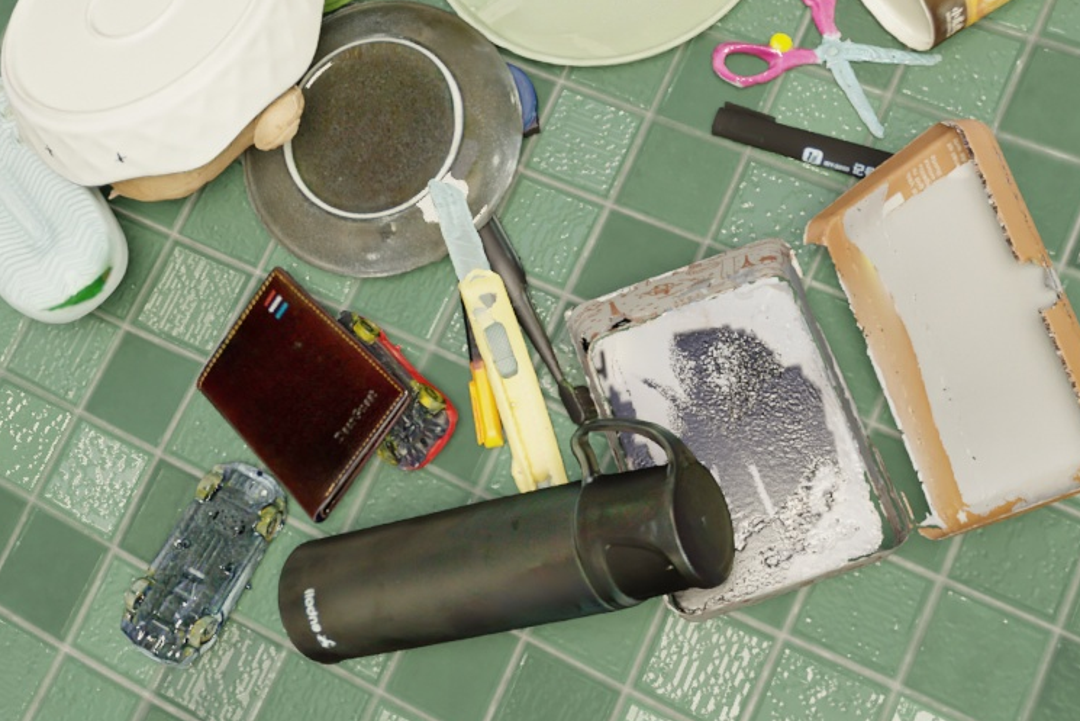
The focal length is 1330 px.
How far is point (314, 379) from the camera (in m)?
0.766
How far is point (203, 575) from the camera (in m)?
0.751
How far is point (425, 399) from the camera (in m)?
0.761
